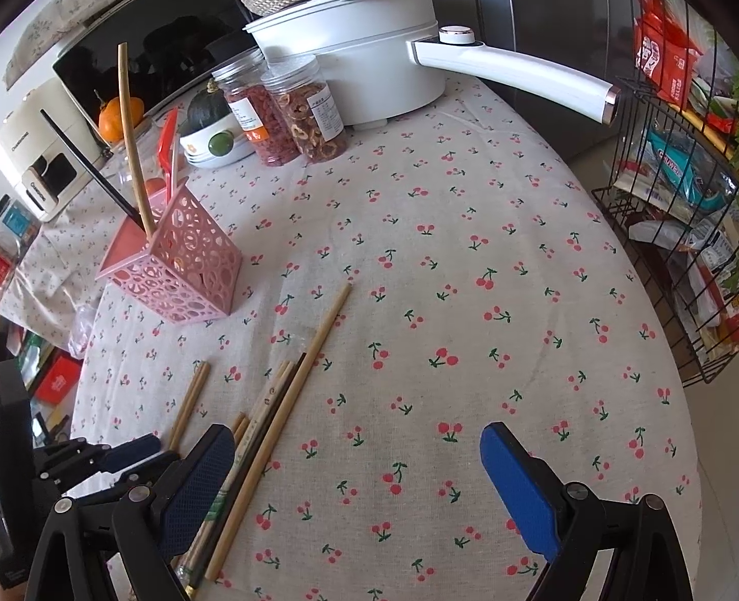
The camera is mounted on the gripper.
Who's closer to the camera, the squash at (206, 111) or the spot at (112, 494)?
The spot at (112, 494)
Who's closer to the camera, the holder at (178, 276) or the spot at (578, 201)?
The holder at (178, 276)
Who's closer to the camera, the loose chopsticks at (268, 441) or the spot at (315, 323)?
The loose chopsticks at (268, 441)
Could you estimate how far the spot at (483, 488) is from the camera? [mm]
138 millimeters
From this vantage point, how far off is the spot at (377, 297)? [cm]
22 centimeters
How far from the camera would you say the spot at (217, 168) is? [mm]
394 millimeters
